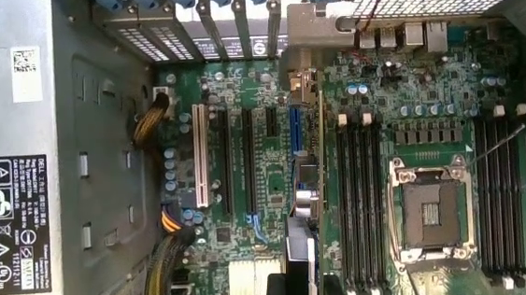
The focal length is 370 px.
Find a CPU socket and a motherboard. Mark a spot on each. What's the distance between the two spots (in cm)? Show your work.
CPU socket: pixel (427, 199), depth ≈ 32.0 cm
Motherboard: pixel (422, 228), depth ≈ 32.0 cm
Difference across the image ≈ 2.6 cm
Depth difference = 32.0 − 32.0 = 0.0 cm
Straight-line distance = √(difference across the image² + depth difference²) = √(2.6² + 0.0²) = 2.6 cm
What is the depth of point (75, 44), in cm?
19.3
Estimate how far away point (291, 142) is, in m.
0.314
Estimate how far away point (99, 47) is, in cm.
22.1
